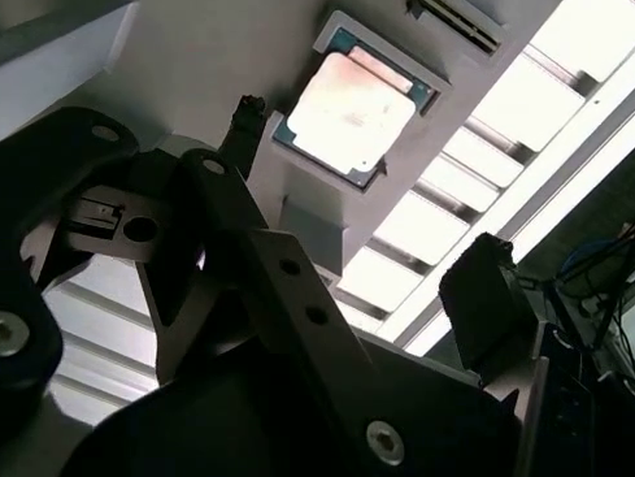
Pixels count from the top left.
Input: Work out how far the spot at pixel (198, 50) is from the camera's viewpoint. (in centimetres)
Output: 21.4 centimetres.
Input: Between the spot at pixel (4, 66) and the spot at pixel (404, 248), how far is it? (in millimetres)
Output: 198 millimetres.
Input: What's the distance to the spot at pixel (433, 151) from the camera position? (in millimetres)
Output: 235 millimetres.
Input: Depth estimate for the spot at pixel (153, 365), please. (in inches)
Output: 13.1 inches.
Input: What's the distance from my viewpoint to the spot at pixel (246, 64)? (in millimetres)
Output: 216 millimetres.
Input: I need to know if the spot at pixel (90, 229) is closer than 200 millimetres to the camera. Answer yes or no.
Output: Yes.
